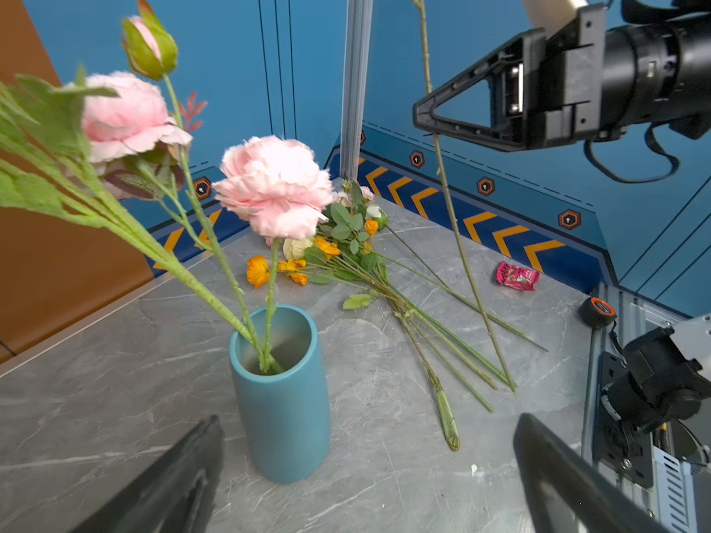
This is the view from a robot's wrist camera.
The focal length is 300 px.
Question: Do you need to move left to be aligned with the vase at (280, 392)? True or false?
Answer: true

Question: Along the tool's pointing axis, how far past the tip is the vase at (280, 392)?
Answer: roughly 10.6cm

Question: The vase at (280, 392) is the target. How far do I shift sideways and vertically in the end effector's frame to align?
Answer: left: 6.8cm; down: 10.4cm

